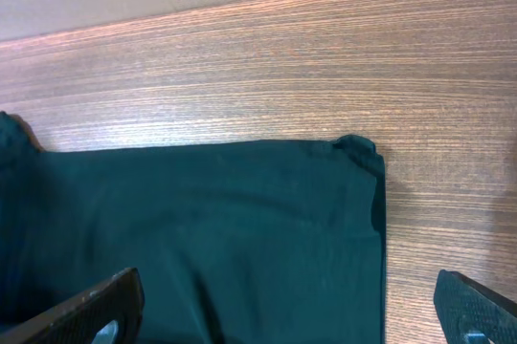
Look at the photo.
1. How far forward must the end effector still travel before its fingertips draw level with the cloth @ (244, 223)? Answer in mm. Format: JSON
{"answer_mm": 156}
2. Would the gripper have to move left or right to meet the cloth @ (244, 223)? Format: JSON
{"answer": "left"}
